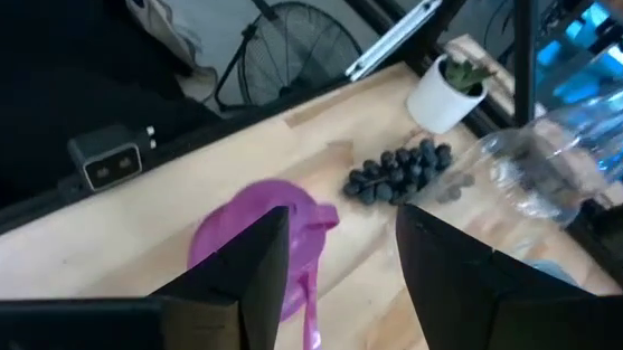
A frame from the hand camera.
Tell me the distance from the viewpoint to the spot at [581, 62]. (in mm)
Close to 2268 mm.

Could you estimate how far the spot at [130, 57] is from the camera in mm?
About 600 mm from the camera.

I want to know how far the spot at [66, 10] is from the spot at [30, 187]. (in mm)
approx 263 mm

